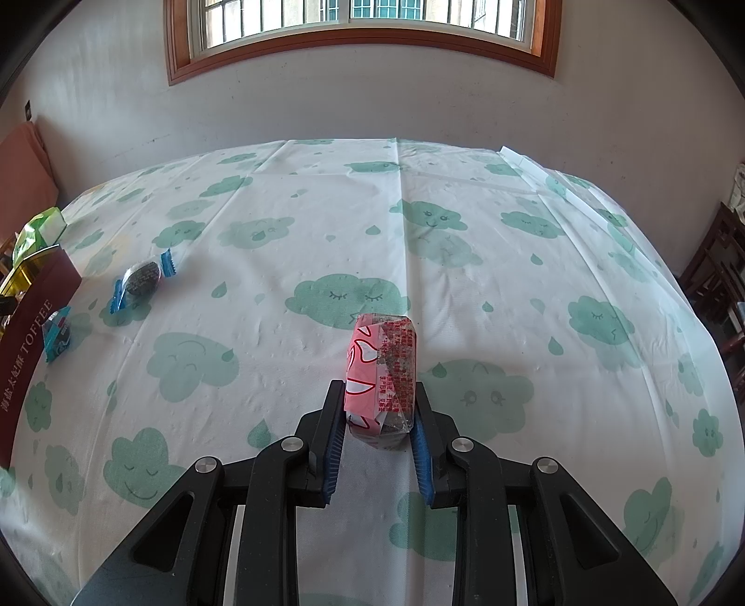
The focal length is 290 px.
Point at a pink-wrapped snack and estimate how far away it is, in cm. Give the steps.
Location: (381, 369)
Edge pixels: (346, 379), (415, 383)
Size in the image = √((415 - 346)² + (383 - 379)²) = 69 px
Real size ≈ 2.5 cm
Depth = focal length × real size / size in the image = 290 × 2.5 / 69 = 10.5 cm
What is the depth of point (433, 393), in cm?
13.3
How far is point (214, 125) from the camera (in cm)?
88.2
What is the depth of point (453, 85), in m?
0.738
